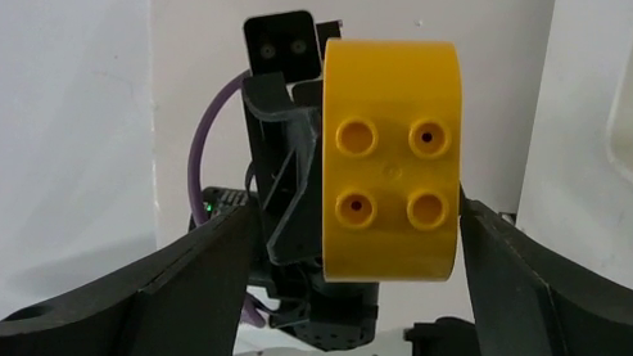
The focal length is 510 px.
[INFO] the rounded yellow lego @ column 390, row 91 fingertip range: 4.2 cm
